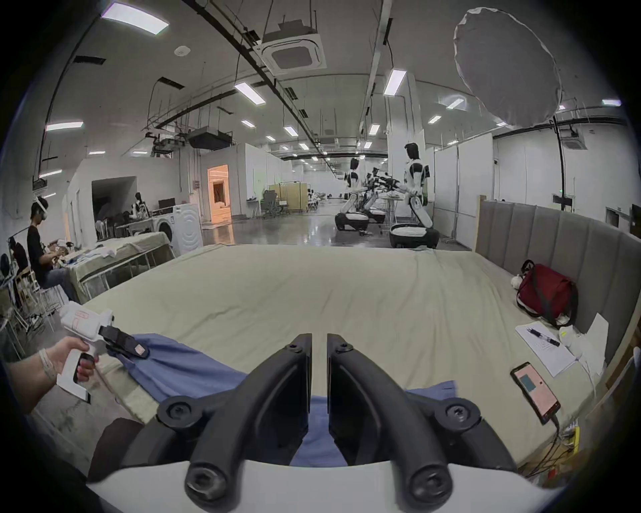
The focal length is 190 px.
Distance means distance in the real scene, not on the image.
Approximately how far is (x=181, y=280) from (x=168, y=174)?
804.6cm

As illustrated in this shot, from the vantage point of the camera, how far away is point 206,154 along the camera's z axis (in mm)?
6320

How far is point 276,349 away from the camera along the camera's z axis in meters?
0.373

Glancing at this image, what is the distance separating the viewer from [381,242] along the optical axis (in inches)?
119.35

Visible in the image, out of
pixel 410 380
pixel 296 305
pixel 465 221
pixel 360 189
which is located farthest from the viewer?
pixel 360 189

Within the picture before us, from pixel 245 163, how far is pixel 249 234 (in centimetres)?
384.3

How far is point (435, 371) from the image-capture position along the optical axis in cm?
28.1

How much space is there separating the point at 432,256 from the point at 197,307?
3.689ft

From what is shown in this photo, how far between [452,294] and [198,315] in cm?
83.2

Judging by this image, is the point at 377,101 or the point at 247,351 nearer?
the point at 247,351

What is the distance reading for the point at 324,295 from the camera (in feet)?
1.978

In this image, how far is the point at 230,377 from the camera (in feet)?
0.944

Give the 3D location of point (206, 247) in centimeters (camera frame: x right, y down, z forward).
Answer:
(-86.6, -7.0, 126.9)

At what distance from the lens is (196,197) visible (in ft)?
21.576

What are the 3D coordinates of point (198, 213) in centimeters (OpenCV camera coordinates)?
(-199.5, -71.0, 261.8)

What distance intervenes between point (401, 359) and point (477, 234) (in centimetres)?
112.1

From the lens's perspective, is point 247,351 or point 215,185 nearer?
point 247,351

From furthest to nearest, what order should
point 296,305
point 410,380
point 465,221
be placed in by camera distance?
point 465,221
point 296,305
point 410,380

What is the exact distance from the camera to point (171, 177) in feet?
18.635

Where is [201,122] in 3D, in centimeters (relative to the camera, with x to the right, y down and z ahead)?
(-489.5, -550.5, 542.8)

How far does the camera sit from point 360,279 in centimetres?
71.2

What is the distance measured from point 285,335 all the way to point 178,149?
29.555ft

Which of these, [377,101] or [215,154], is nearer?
[377,101]
